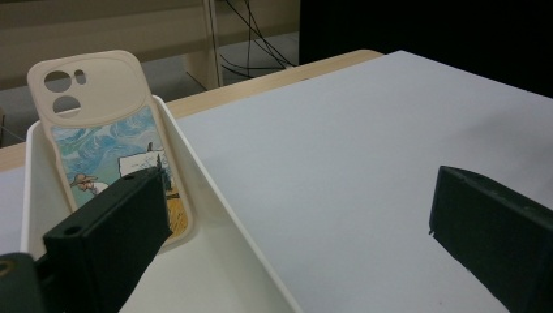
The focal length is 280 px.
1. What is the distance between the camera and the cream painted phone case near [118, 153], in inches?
The depth is 8.9 inches.
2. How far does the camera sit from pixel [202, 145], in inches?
14.0 inches from the camera.
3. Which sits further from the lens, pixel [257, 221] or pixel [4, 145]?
The more distant is pixel [4, 145].
